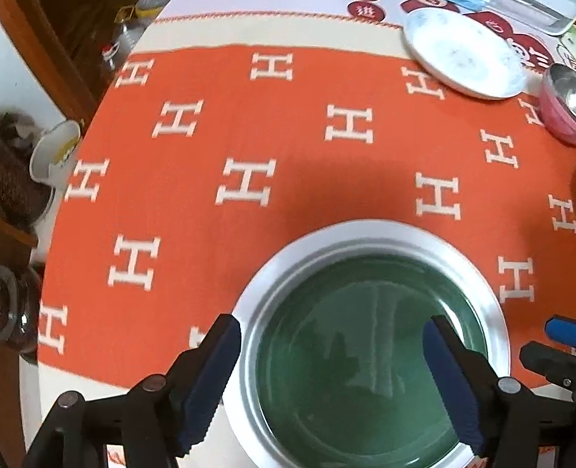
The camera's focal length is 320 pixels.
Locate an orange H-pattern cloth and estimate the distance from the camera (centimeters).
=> <279, 178>, 27 cm
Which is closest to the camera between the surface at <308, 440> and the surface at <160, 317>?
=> In the comparison between the surface at <308, 440> and the surface at <160, 317>, the closer to the camera is the surface at <308, 440>.
